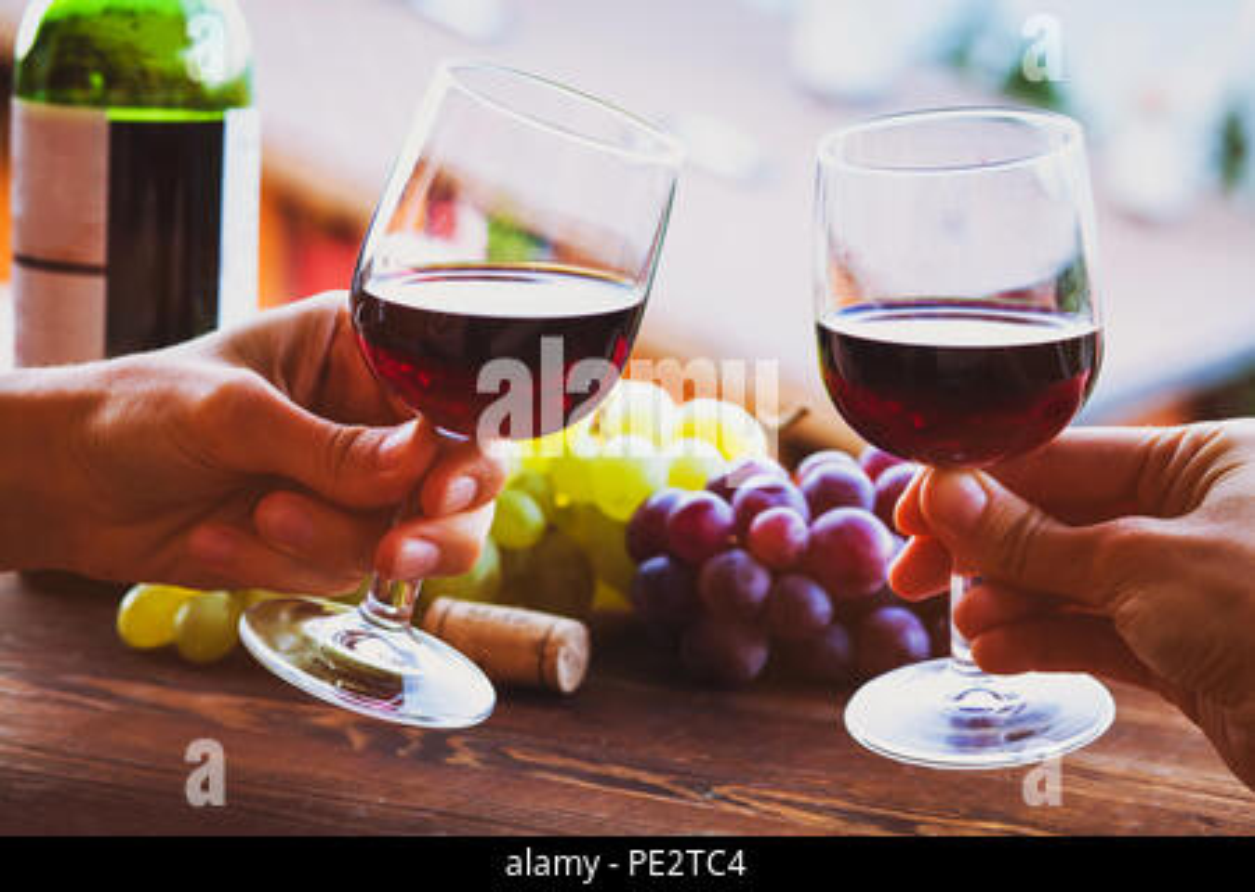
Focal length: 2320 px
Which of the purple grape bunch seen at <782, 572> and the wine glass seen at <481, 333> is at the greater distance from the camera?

the purple grape bunch

